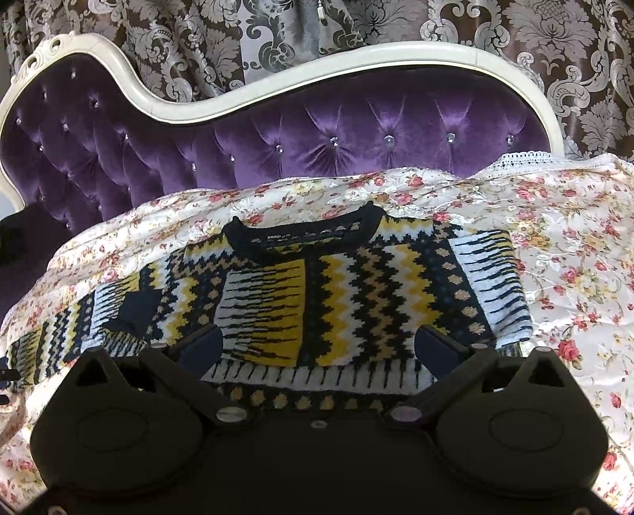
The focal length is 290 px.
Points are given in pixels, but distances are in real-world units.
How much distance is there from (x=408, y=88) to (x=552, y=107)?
0.269 meters

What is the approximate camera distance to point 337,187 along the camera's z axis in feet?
1.337

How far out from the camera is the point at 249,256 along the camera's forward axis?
31.9 centimetres

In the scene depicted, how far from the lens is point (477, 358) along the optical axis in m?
0.079

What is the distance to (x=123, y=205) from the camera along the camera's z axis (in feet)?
1.821

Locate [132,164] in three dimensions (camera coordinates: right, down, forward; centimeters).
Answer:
(-39.9, -21.1, 50.7)

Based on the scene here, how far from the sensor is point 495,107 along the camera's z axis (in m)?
0.339

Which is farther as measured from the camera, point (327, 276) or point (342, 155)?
point (342, 155)

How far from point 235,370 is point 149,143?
1.707ft

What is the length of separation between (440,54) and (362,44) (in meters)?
0.117

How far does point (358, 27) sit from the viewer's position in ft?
1.122

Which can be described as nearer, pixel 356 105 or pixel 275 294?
pixel 275 294

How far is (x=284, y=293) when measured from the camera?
26.4cm

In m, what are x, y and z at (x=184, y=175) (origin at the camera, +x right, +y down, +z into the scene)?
(-0.271, -0.177, 0.524)

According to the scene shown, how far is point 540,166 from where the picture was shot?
1.133ft

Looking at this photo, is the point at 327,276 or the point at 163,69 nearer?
the point at 327,276

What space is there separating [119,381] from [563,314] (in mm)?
289
